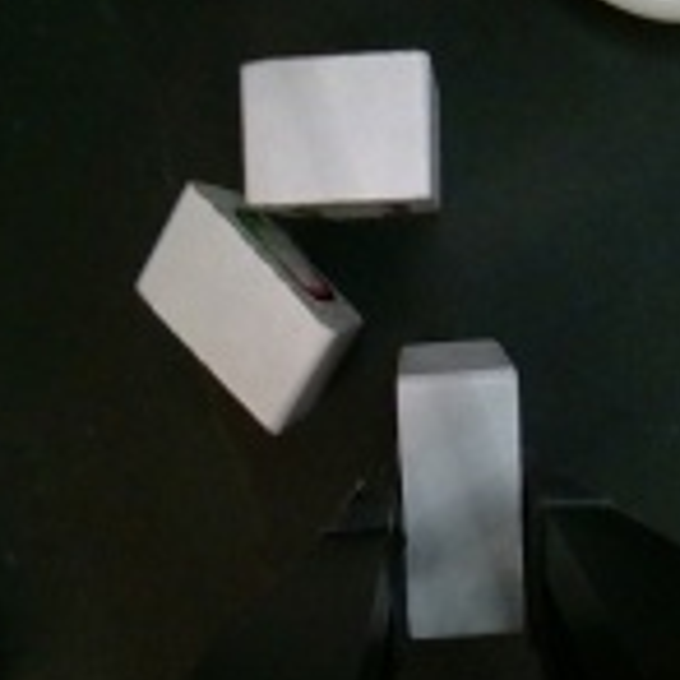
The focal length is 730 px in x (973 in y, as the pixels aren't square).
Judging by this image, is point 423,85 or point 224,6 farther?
point 224,6

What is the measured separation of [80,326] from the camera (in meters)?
0.21

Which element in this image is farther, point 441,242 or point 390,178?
point 441,242

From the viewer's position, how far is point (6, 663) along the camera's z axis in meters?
0.22

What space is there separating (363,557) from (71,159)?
0.14 m

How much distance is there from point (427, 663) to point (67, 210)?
134 mm

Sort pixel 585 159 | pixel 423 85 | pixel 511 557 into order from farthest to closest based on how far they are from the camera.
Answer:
pixel 585 159
pixel 423 85
pixel 511 557

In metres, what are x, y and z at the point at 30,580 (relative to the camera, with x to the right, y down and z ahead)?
(-0.087, 0.051, 0.213)

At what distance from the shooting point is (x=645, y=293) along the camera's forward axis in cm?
17.8

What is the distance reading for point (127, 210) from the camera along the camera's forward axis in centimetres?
20.4

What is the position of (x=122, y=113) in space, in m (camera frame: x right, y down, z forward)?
(-0.057, -0.045, 0.203)

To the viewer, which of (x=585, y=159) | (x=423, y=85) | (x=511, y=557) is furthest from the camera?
(x=585, y=159)

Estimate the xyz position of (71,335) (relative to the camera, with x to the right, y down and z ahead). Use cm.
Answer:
(-7.3, -0.1, 20.8)

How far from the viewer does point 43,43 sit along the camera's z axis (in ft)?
0.68

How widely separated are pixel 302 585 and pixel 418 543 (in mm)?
32

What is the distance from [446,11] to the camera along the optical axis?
0.609 feet

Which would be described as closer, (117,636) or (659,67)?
(659,67)

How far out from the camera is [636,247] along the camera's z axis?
17.8cm

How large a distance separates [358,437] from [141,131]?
84 mm

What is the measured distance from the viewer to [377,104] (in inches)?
6.00

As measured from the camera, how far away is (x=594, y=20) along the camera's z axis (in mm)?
178

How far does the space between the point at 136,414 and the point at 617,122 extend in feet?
0.46
